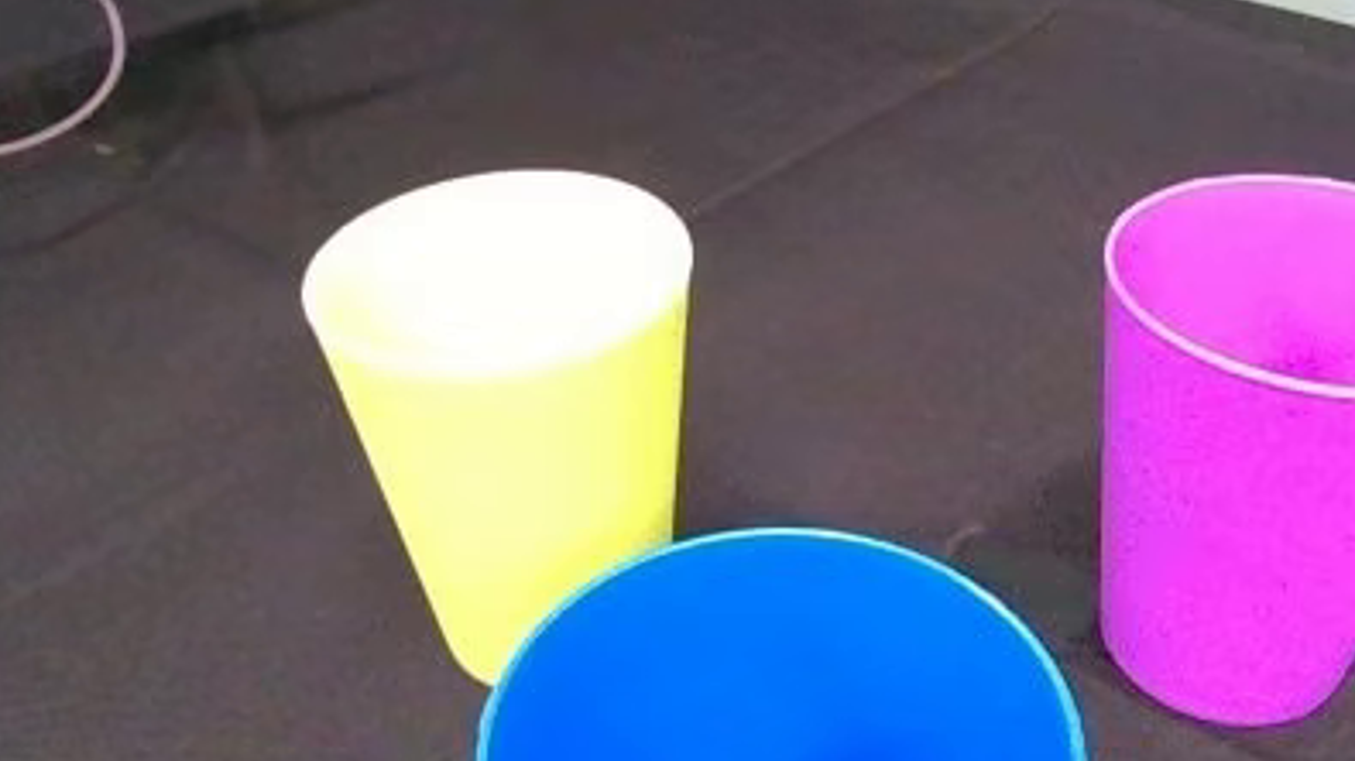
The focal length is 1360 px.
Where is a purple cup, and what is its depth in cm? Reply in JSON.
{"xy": [1322, 344], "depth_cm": 24.5}
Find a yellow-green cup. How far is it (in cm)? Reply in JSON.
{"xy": [499, 313], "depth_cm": 25.5}
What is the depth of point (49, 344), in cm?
36.2
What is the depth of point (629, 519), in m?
0.230
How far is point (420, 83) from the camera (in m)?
0.489
